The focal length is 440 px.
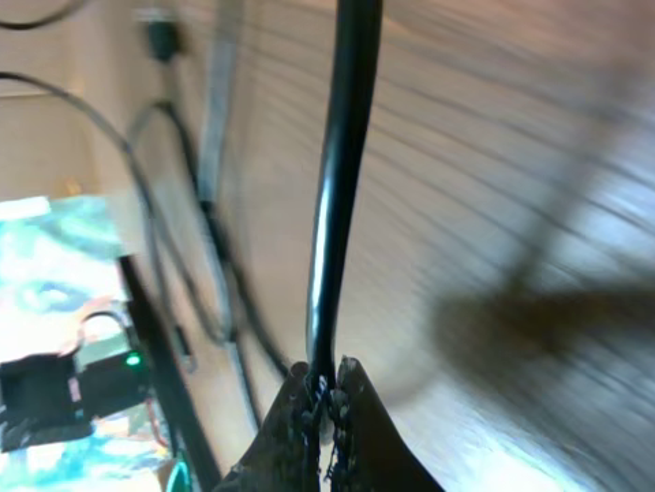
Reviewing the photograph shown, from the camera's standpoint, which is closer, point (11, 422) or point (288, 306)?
point (288, 306)

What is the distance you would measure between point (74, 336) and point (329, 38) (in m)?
1.207

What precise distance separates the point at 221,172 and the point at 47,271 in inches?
38.42

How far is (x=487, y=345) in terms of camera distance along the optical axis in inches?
3.22

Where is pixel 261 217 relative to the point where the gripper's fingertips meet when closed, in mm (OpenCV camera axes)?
(-23, -45, 69)

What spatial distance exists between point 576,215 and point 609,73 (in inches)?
0.73

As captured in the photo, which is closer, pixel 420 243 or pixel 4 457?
pixel 420 243

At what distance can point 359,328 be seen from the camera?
12.0cm

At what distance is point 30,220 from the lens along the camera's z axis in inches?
35.44

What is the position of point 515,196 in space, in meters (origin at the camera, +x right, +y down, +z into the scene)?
(0.029, -0.008, 0.070)

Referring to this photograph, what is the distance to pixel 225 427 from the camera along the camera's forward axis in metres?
0.329

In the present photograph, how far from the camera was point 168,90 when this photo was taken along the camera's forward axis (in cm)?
23.7

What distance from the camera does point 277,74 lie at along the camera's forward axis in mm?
127

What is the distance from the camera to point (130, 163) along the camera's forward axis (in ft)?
1.391

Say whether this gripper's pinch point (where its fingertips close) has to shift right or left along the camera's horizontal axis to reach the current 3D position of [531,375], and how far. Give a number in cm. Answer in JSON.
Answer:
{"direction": "right", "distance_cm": 3.6}

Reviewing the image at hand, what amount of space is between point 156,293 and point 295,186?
15.96 inches

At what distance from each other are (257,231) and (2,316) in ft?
3.510

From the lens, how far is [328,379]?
86mm

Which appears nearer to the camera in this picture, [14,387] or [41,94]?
[14,387]

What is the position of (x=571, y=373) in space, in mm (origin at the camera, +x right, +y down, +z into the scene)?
(37, 20, 68)

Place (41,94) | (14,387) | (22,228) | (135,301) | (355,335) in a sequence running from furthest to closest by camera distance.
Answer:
1. (22,228)
2. (41,94)
3. (135,301)
4. (14,387)
5. (355,335)

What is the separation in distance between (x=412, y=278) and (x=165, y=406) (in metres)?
0.425

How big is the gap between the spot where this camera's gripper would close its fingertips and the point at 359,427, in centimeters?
3.1

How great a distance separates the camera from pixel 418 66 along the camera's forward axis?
0.080m

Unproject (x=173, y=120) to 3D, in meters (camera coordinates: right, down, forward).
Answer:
(-0.085, -0.069, 0.244)

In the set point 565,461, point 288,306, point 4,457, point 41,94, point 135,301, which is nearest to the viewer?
point 565,461

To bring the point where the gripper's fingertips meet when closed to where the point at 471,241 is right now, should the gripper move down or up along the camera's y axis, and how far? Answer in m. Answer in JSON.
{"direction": "up", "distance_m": 0.035}
